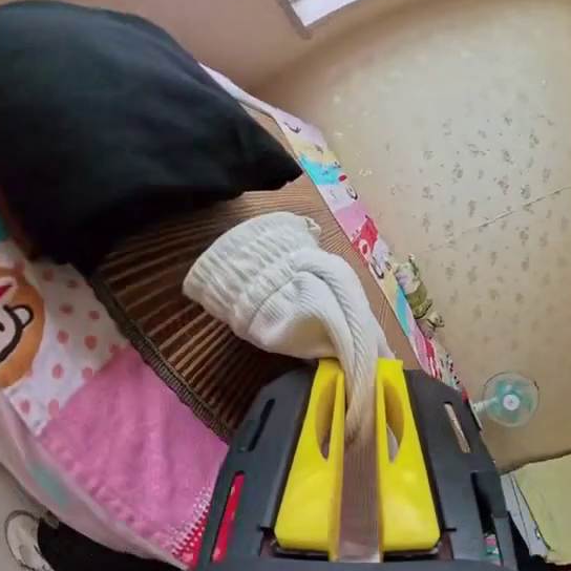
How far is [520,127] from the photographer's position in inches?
52.15

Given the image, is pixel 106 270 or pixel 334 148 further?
pixel 334 148

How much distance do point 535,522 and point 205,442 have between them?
2811 millimetres

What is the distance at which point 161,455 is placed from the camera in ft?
0.698

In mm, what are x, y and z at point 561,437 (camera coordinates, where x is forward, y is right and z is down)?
(1586, 2398, 1226)

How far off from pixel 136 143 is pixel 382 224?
1.773m

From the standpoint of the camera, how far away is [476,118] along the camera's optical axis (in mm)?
1423

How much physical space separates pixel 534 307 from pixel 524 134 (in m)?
1.154

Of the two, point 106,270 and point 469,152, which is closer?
point 106,270

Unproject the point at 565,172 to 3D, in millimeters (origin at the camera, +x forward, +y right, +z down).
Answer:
(1268, 1624, -854)

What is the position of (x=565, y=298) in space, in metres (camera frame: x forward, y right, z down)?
(1.433, 1.867, -0.034)

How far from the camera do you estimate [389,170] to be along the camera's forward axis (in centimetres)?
169.8

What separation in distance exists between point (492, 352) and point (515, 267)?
2.116ft

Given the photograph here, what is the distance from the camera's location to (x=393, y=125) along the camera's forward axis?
161.7cm

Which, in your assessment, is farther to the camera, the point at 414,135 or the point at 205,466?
the point at 414,135

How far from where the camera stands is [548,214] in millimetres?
1378

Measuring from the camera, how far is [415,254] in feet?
5.811

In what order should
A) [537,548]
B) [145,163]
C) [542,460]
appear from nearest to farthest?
[145,163] < [537,548] < [542,460]

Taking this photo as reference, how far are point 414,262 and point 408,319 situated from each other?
1.489 feet

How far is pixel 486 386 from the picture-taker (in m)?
1.601

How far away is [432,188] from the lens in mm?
1633

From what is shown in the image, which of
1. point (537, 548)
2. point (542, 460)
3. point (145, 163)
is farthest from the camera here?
point (542, 460)

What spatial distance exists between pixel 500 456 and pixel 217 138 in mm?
2928
